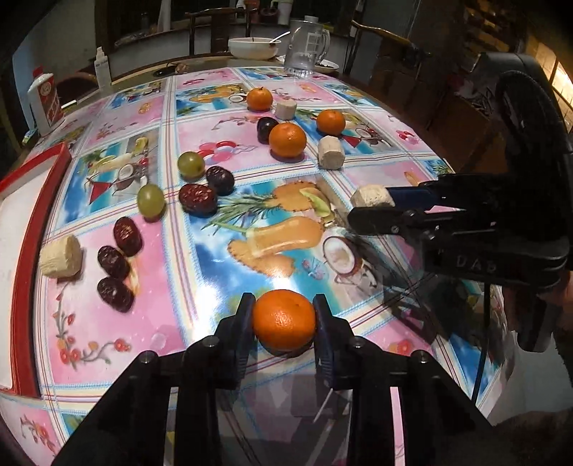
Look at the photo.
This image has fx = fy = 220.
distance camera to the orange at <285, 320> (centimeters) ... 10
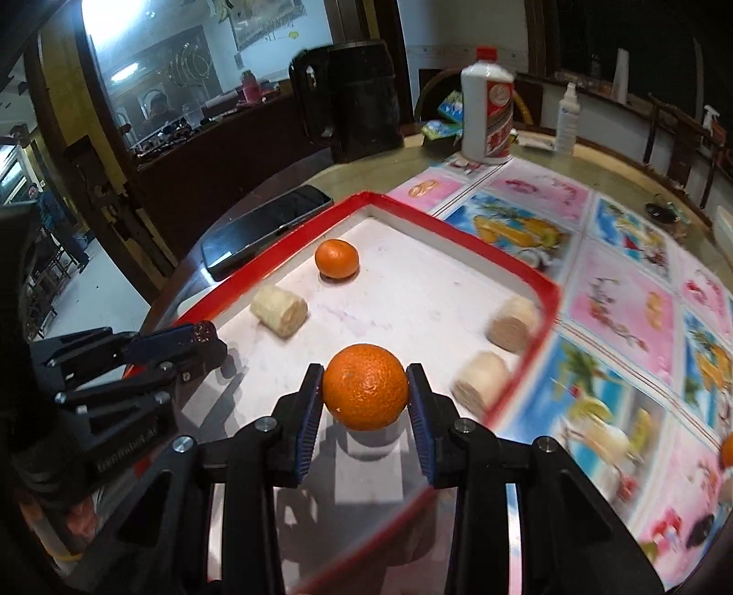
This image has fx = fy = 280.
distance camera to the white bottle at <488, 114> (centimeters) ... 29
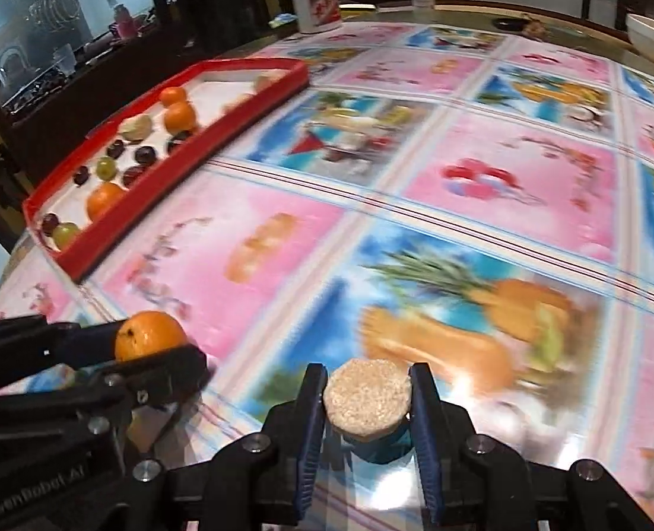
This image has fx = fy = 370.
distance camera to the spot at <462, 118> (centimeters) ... 26
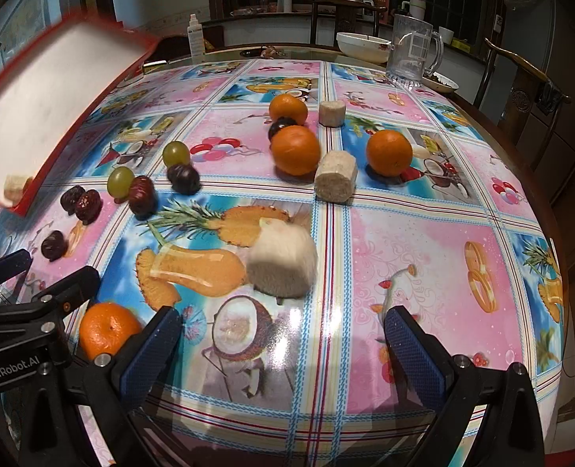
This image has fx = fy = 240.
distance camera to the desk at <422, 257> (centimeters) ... 13
